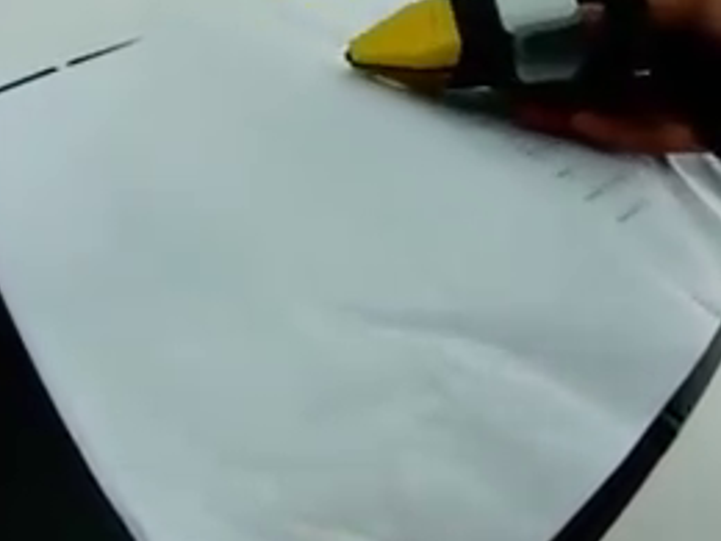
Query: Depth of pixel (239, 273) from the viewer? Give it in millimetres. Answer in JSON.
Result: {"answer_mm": 177}
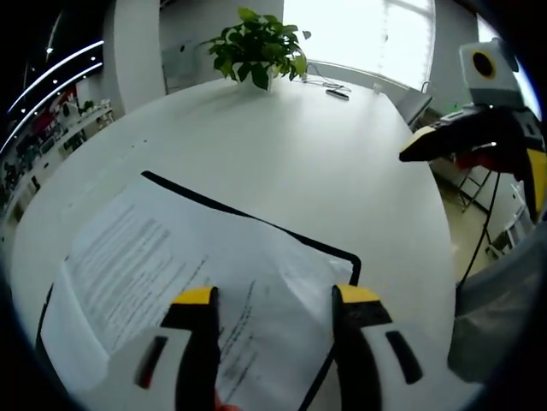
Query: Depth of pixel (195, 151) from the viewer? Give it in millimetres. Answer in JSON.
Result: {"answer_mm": 268}
